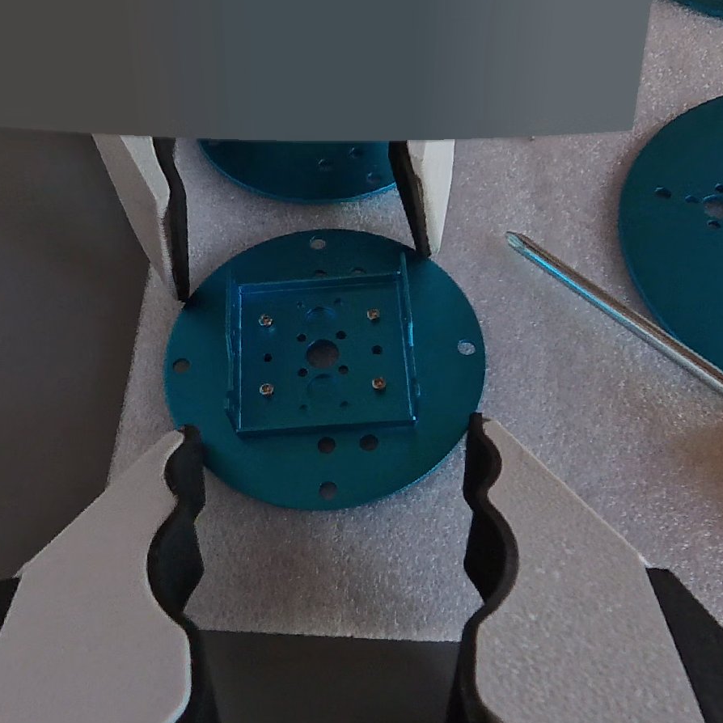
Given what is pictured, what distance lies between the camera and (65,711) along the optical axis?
6.5cm

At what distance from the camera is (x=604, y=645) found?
0.07 m

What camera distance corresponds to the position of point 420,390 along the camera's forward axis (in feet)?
0.53

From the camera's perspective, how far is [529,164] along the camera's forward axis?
8.19 inches

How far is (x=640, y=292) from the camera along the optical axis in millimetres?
179

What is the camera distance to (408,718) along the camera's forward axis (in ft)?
0.41

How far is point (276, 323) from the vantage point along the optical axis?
6.76 inches

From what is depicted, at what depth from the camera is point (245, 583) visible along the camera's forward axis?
13.8 cm
